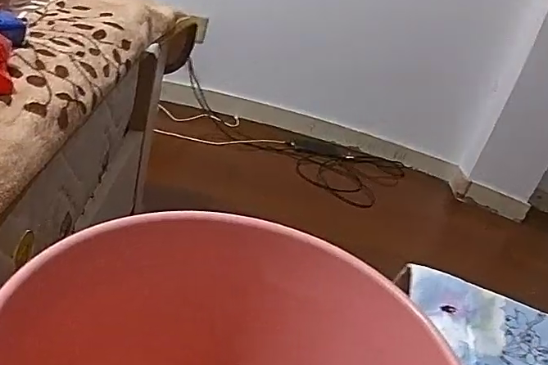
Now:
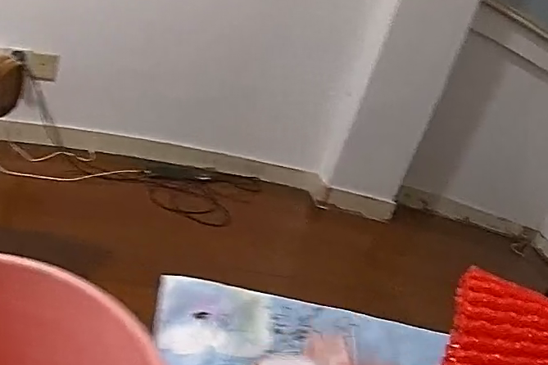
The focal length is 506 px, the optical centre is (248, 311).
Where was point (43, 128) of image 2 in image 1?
[190, 90]
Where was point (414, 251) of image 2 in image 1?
[544, 256]
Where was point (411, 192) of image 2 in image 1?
[544, 196]
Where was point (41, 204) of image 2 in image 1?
[186, 164]
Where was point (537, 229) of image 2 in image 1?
out of view
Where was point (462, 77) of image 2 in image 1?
out of view
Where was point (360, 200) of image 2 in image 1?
[498, 197]
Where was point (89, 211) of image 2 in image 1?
[235, 177]
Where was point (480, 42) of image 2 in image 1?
out of view
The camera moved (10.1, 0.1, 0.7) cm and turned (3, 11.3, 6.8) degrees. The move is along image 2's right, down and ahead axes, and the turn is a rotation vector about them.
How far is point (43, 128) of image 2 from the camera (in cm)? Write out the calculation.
Match in image 1: (190, 90)
Lens distortion: too large to triangulate
Estimated depth ≈ 150.8 cm
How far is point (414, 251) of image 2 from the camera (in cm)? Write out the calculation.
Match in image 1: (544, 256)
Lens distortion: too large to triangulate
Estimated depth ≈ 178.2 cm
